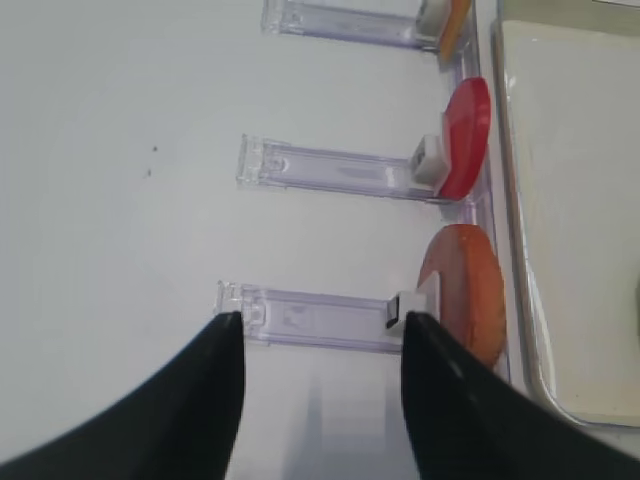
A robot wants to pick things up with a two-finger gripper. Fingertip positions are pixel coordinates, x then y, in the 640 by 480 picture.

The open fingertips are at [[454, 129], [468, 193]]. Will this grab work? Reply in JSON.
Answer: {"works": false, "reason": "finger_hits_object"}

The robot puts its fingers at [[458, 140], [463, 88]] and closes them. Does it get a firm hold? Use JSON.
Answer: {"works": false, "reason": "finger_hits_object"}

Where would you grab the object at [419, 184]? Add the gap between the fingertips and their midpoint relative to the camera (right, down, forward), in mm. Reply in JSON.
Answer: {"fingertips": [[409, 140], [505, 145]], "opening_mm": 65, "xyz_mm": [91, -50, 327]}

